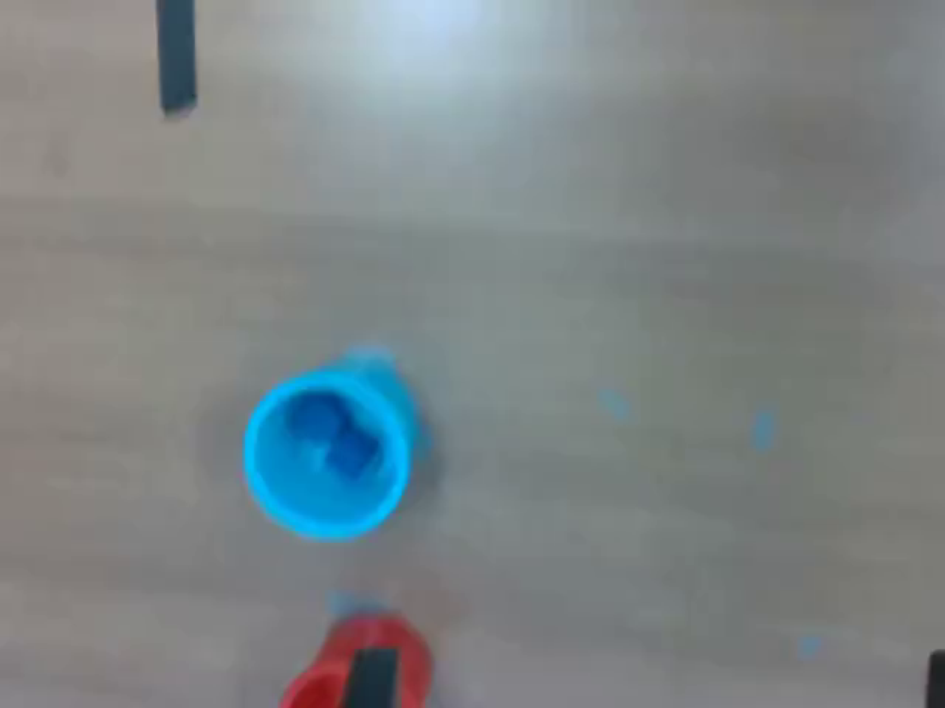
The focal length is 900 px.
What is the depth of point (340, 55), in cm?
53.3
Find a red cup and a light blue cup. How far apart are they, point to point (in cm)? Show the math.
Red cup: at (352, 627), depth ≈ 61.8 cm
Light blue cup: at (330, 443), depth ≈ 58.6 cm
Gap in the image plane ≈ 12.9 cm
Depth gap = 61.8 - 58.6 = 3.2 cm
Distance = √(gap in the image plane² + depth gap²) = √(12.9² + 3.2²) = 13.3 cm
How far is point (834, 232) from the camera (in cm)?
52.8
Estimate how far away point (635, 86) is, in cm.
51.8
